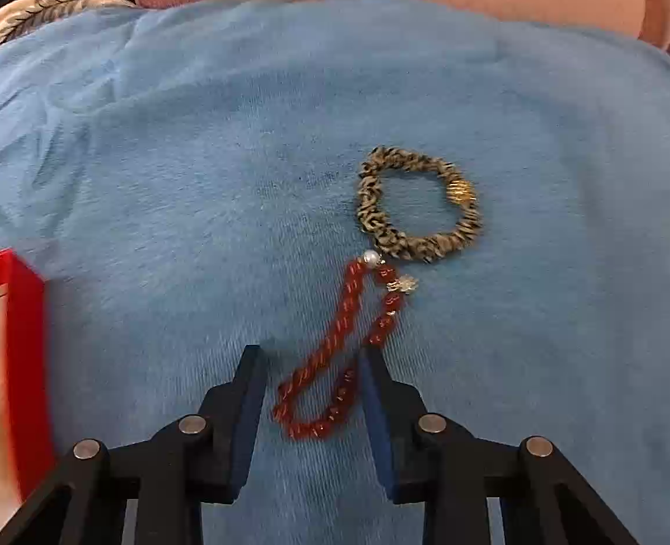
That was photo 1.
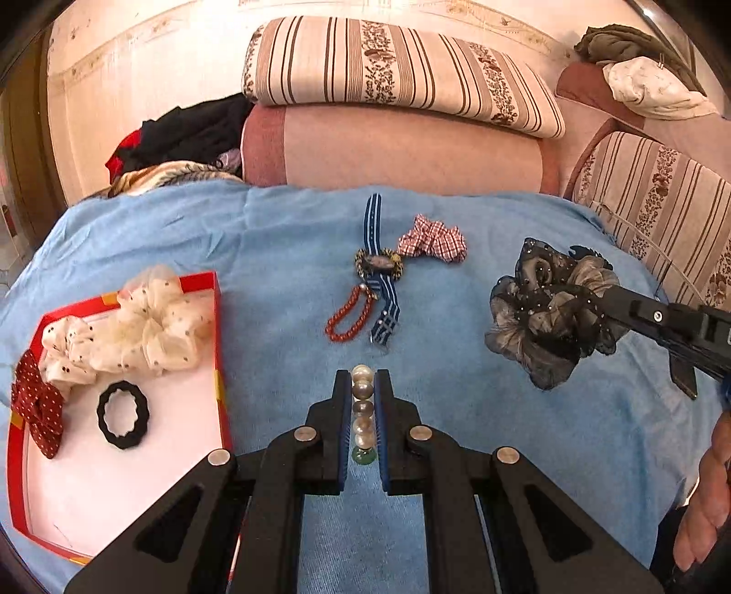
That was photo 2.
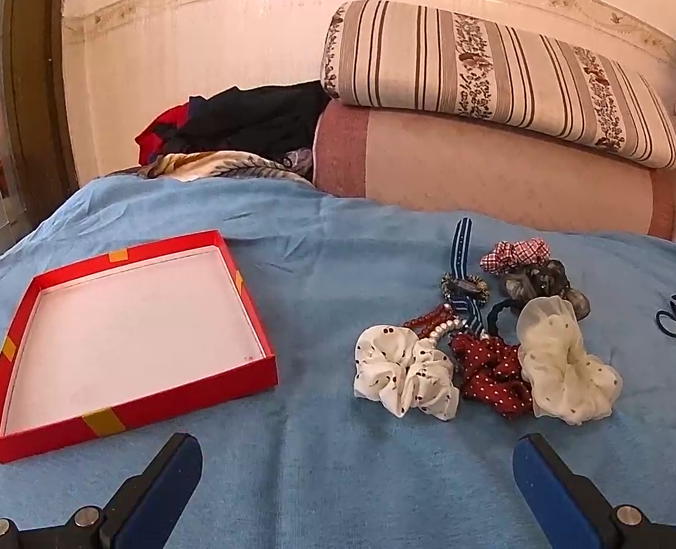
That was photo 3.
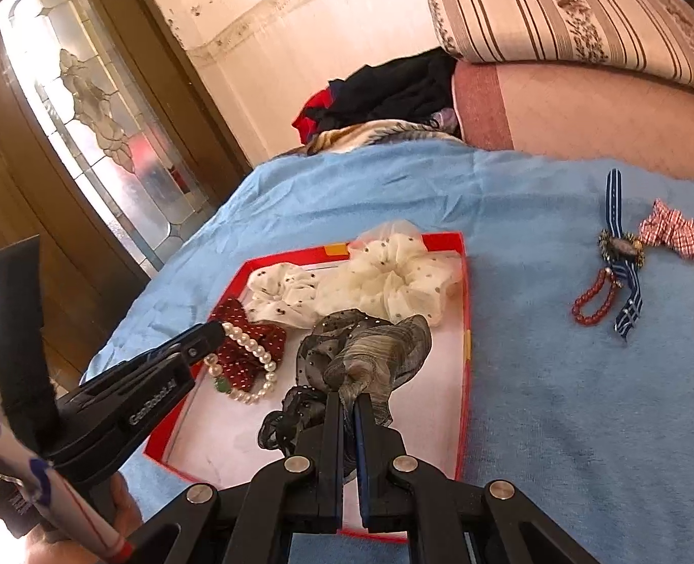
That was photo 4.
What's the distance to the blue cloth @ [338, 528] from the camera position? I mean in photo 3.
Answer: Approximately 6.9 in.
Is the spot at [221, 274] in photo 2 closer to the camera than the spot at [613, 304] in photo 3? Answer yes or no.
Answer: Yes.
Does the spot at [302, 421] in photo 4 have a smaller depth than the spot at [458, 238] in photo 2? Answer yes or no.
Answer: Yes.
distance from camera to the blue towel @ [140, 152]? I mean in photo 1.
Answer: Approximately 6.5 in.
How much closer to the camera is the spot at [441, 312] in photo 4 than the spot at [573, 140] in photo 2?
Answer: 11.7 in.
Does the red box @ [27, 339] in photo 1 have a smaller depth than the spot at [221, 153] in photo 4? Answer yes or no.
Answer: Yes.
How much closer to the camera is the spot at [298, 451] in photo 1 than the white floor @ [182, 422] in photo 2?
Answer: 2.0 in.
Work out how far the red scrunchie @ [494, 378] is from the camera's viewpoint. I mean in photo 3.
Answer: Approximately 10.1 in.
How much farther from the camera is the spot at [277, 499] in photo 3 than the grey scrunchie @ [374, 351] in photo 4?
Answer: 2.1 in.
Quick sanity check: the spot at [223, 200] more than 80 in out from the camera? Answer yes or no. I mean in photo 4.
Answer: No.
